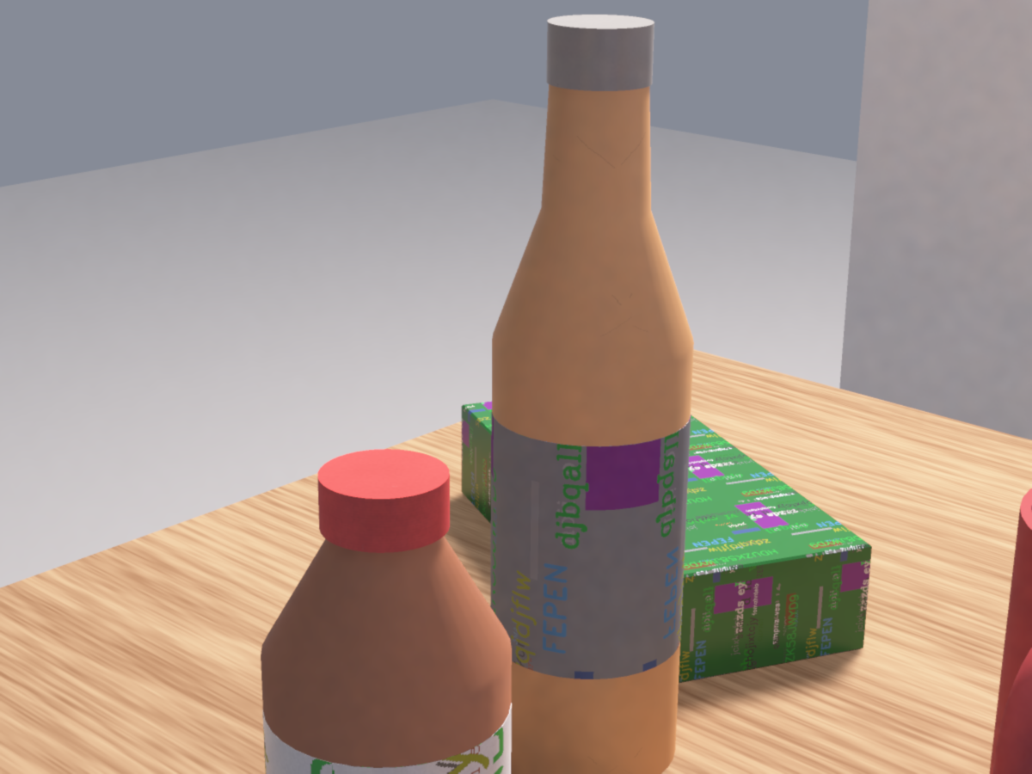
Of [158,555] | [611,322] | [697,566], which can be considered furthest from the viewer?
[158,555]

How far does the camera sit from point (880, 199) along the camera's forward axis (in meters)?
1.08

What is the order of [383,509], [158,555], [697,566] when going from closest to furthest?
[383,509], [697,566], [158,555]

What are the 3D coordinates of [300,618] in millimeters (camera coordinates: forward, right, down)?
(394, -49, 53)

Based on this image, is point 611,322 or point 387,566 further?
point 611,322

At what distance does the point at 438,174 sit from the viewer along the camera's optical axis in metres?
5.46

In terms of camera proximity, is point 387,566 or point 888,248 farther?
point 888,248

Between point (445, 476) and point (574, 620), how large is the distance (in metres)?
0.14

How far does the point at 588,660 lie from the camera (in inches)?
20.40

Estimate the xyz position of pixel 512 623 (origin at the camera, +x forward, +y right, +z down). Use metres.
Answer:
(0.526, -0.001, 0.072)

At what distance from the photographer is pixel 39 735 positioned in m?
0.56

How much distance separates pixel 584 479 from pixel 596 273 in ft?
0.20

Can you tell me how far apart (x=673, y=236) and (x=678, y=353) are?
4.28 metres

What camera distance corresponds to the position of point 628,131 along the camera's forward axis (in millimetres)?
483

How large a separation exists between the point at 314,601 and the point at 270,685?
0.075ft

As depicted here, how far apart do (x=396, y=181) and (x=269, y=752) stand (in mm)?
5023

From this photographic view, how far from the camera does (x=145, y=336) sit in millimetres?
3851

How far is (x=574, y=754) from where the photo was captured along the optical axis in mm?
529

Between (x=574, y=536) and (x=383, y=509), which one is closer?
(x=383, y=509)

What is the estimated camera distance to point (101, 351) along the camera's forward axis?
375.0 cm

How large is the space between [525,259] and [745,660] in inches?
7.29

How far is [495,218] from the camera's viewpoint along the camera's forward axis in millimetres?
4924

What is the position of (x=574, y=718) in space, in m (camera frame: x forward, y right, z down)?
(0.525, 0.018, 0.100)
